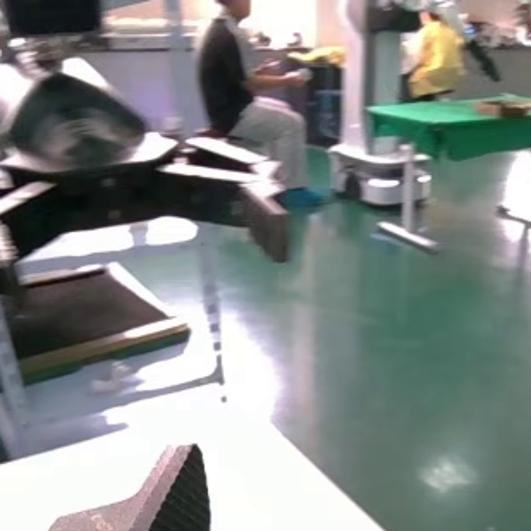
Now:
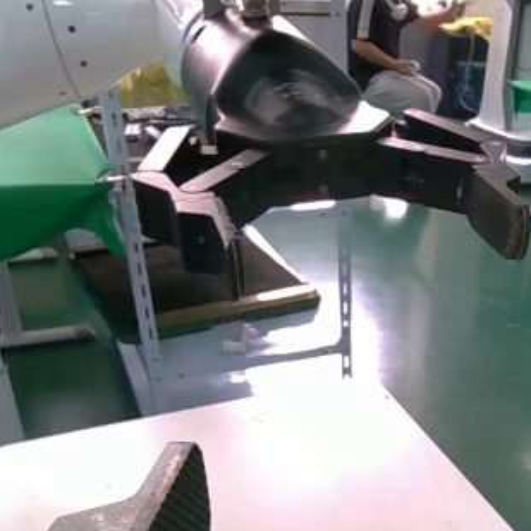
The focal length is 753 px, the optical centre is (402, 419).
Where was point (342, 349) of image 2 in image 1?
[217, 379]
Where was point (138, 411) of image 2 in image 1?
[6, 458]
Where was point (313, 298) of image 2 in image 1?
[183, 331]
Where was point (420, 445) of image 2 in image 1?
[291, 460]
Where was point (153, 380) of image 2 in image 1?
[21, 427]
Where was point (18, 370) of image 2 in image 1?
out of view
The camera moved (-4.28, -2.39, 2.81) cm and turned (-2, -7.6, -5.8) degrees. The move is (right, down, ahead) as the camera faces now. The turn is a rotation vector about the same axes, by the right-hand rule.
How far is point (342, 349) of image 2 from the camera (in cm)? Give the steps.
In image 1: (217, 379)
Lens distortion: small
Without the rotation = (217, 379) rotated by (2, 7.6, 5.8) degrees = (326, 341)
Disparity in x = 326 − 342 = -16 px
Pixels from centre = 326 − 402 = -76 px
Depth = (focal length × move right − pixels from centre × move ahead) / disparity = (753 × (-4.28) − (-76) × 2.81) / (-16) = (-3222.84 − (-213.56)) / (-16) = -3009.28 / (-16) = 188.1 cm
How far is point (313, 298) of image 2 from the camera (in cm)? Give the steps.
In image 1: (183, 331)
Lens distortion: small
Without the rotation = (183, 331) rotated by (2, 7.6, 5.8) degrees = (298, 291)
Disparity in x = 298 − 313 = -15 px
Pixels from centre = 298 − 402 = -104 px
Depth = (focal length × move right − pixels from centre × move ahead) / disparity = (753 × (-4.28) − (-104) × 2.81) / (-15) = (-3222.84 − (-292.24)) / (-15) = -2930.6 / (-15) = 195.4 cm
